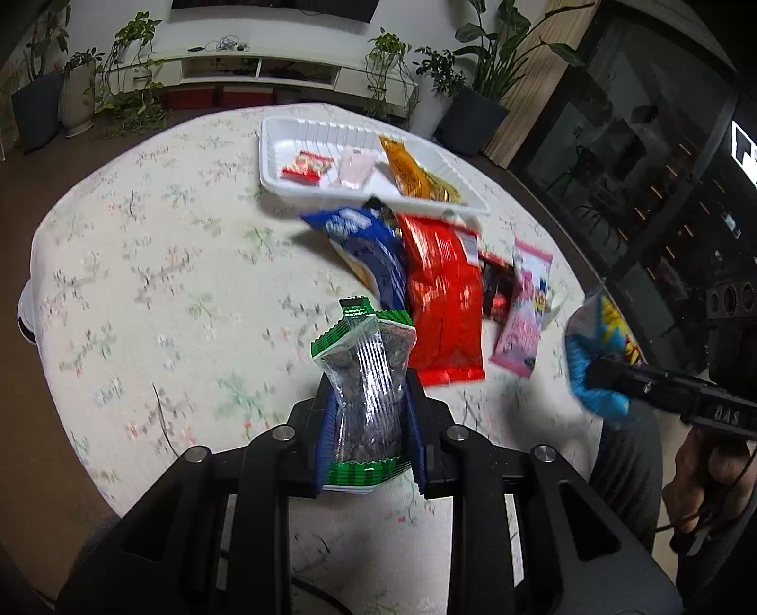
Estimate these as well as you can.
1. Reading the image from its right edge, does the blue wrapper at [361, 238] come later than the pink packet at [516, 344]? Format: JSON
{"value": "yes"}
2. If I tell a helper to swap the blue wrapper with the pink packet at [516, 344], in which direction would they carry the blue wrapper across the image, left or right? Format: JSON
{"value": "right"}
